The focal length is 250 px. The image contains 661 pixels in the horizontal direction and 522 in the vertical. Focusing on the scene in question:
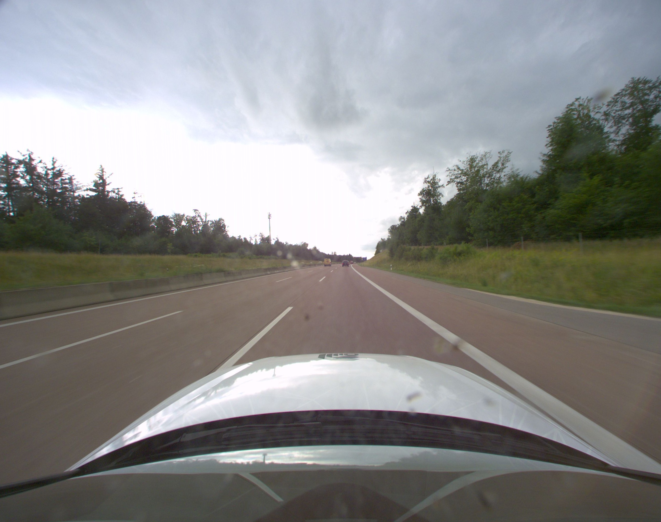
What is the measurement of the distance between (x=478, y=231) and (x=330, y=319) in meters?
34.2

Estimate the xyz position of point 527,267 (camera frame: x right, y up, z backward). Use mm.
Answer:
(11766, -464, -15144)

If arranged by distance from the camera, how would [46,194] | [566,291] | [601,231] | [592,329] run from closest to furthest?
[592,329], [566,291], [601,231], [46,194]

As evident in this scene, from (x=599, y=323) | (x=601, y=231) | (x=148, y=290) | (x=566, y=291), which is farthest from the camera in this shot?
(x=601, y=231)

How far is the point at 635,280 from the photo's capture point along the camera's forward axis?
9.28m

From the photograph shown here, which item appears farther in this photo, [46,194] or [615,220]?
[46,194]

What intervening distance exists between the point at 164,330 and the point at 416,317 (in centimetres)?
616

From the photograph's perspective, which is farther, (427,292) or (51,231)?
(51,231)

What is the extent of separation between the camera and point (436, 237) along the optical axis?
208 ft

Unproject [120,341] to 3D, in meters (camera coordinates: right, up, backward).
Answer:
(-4.26, -1.60, -4.90)

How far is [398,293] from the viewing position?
11.5 metres

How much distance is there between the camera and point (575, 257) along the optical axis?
13734mm

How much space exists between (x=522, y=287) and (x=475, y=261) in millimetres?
9096

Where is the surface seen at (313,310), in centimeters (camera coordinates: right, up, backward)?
(-68, -159, -779)

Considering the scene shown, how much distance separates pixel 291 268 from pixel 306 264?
62.2ft

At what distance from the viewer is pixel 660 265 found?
9253 mm

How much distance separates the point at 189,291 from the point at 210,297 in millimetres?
3386

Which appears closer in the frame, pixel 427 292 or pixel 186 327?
pixel 186 327

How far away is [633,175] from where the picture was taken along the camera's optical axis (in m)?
18.1

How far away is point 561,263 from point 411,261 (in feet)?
83.5

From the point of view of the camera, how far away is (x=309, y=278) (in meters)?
23.1

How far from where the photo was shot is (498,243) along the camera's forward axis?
2859 cm

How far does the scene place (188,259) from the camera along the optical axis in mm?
60527
